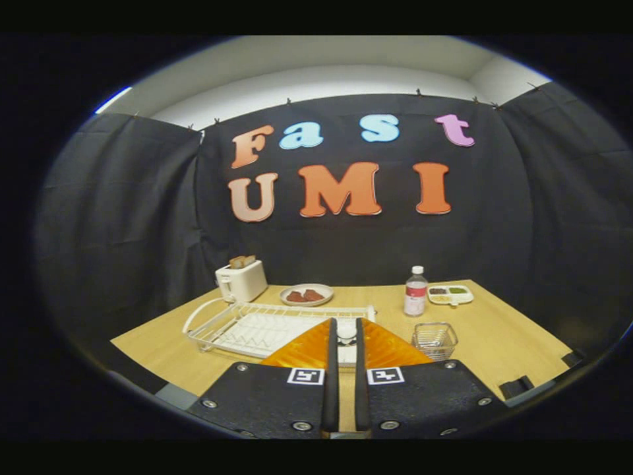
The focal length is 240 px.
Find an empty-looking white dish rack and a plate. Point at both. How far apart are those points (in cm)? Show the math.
Empty-looking white dish rack: at (250, 328), depth: about 54.5 cm
Plate: at (318, 287), depth: about 81.5 cm
Difference in the image plane: about 17.8 cm
Depth difference = 81.5 - 54.5 = 27.0 cm
Straight-line distance = sqrt(difference in the image plane^2 + depth difference^2) = sqrt(17.8^2 + 27.0^2) = 32.3 cm
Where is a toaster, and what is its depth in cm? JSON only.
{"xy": [242, 282], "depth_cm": 68.4}
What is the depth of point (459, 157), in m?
0.639
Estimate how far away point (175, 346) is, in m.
0.458
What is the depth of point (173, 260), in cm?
93.3
